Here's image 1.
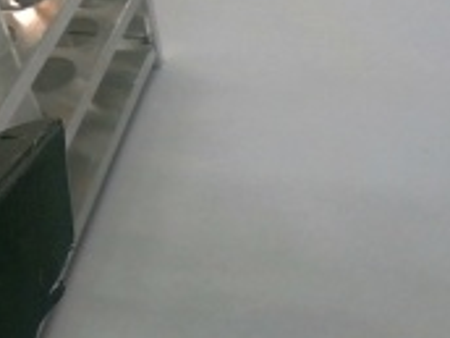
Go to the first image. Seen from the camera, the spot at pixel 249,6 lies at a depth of 28cm.
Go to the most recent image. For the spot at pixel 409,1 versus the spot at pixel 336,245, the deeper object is the spot at pixel 409,1.
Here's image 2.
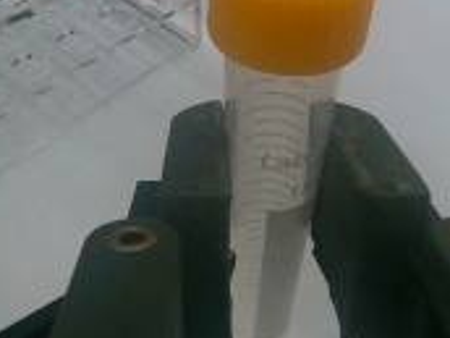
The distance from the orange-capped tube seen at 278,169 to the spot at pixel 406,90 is 22cm.
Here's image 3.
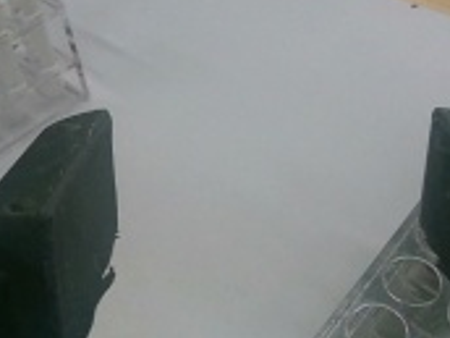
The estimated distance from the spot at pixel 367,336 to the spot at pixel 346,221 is 13cm.
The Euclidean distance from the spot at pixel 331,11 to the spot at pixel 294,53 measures 6cm.
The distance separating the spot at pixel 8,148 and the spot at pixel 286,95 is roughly 18cm.
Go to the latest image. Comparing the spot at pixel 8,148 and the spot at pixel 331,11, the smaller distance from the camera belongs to the spot at pixel 8,148.
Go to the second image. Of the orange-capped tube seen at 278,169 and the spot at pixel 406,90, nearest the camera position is the orange-capped tube seen at 278,169.
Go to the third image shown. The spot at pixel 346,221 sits 30cm from the camera.
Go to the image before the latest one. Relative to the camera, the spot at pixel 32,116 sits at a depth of 25cm.
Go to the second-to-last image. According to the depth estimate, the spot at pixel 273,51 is 6cm from the camera.
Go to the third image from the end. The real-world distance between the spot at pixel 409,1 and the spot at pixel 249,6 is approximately 8cm.
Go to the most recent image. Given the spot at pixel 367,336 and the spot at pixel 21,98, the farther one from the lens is the spot at pixel 21,98.
